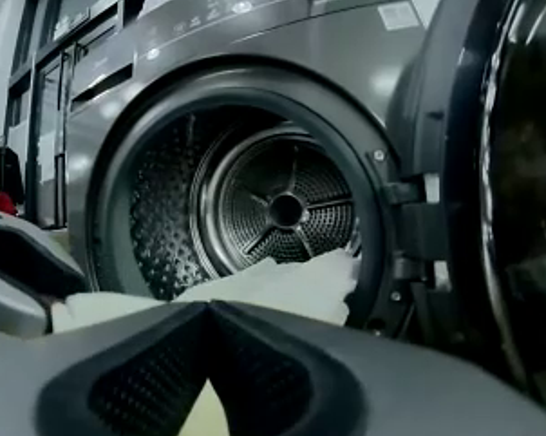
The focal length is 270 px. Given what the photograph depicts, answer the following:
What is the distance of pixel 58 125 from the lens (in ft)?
6.92

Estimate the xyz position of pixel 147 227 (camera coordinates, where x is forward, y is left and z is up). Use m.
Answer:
(0.640, 0.312, -0.030)

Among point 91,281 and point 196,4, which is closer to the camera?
point 196,4

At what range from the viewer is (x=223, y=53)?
0.29 metres

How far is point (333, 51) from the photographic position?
0.880 ft

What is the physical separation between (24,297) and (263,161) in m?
0.73

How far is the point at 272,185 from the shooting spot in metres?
0.80

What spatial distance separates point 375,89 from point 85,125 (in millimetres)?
452

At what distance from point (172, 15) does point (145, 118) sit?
167mm

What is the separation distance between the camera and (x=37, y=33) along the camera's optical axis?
2438 mm

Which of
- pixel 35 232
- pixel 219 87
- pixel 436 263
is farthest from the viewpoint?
pixel 219 87

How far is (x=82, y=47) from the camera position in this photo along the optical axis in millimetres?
2027

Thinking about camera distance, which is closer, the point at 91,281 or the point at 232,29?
the point at 232,29

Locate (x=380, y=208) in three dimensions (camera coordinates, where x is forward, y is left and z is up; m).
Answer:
(0.283, -0.111, 0.007)

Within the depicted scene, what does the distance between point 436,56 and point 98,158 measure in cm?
45.7

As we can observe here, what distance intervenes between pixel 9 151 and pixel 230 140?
312.6 cm

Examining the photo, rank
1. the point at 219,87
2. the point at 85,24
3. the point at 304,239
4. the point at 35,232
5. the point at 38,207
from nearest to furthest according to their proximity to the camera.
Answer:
1. the point at 35,232
2. the point at 219,87
3. the point at 304,239
4. the point at 85,24
5. the point at 38,207

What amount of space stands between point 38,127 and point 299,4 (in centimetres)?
360.4

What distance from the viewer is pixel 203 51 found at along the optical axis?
0.30 m

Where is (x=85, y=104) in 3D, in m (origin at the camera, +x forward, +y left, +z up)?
(0.384, 0.334, 0.200)

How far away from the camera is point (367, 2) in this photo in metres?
0.26

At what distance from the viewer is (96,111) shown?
14.61 inches

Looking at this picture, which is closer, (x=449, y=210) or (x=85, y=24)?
(x=449, y=210)
